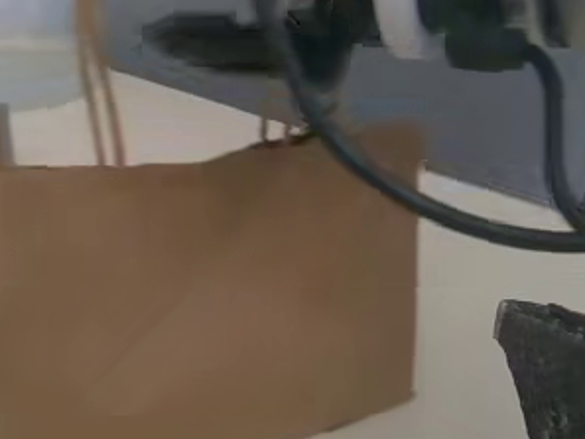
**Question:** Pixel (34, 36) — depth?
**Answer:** About 837 mm.

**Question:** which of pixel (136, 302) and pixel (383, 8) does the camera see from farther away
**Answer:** Pixel (136, 302).

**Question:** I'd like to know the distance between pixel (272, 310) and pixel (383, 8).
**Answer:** About 145 mm.

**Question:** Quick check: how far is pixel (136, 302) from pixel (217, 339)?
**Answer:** About 43 mm.

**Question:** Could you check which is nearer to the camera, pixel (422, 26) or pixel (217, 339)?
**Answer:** Pixel (422, 26).

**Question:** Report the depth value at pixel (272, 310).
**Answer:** About 338 mm.

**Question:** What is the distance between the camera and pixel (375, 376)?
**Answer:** About 387 mm.

